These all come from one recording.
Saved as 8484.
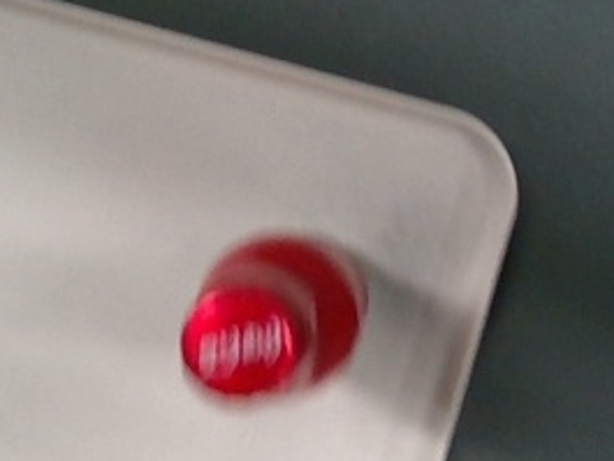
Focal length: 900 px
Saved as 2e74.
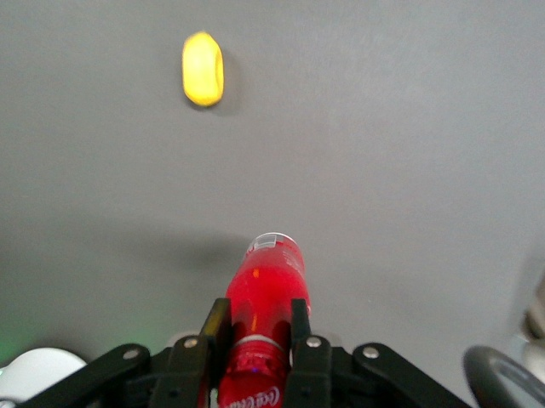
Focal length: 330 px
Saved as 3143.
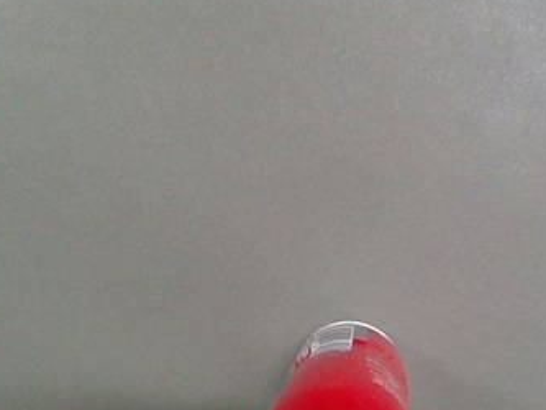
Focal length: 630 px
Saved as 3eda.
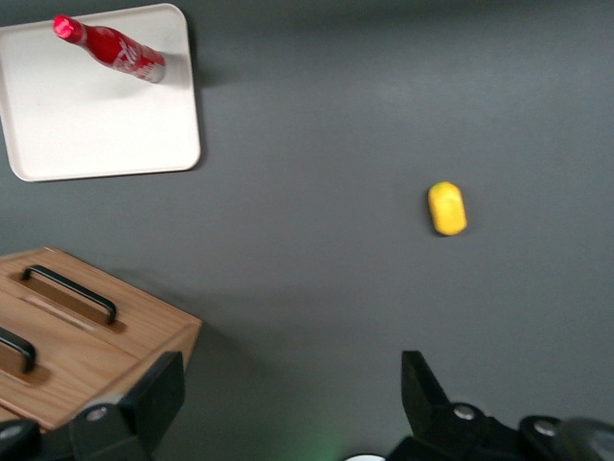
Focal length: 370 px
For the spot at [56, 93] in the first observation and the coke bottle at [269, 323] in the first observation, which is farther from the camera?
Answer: It would be the spot at [56, 93] in the first observation.
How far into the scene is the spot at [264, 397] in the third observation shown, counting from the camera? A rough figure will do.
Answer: Approximately 0.30 meters.
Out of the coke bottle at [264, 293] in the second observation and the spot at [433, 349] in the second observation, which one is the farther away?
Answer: The more distant is the spot at [433, 349] in the second observation.
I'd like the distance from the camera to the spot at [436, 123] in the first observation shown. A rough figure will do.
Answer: Depth: 0.38 meters.
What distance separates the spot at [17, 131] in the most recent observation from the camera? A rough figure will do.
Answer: I'd estimate 0.68 meters.
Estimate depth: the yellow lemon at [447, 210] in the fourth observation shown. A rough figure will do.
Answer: Close to 0.55 meters.
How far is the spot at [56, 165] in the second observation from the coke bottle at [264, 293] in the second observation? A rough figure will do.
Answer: I get 0.43 meters.
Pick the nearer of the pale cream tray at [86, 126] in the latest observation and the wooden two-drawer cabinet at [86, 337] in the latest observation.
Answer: The wooden two-drawer cabinet.
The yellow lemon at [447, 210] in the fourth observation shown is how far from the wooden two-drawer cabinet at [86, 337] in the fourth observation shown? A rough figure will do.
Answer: Looks like 0.55 meters.
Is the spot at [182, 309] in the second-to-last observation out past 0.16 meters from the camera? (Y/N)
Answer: Y
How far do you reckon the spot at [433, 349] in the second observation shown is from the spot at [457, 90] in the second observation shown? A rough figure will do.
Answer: approx 0.39 meters
